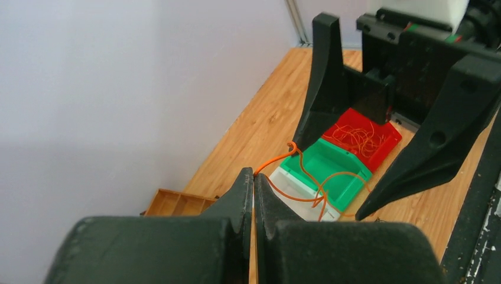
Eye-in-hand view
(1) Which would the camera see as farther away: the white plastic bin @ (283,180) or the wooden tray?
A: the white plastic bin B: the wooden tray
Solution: B
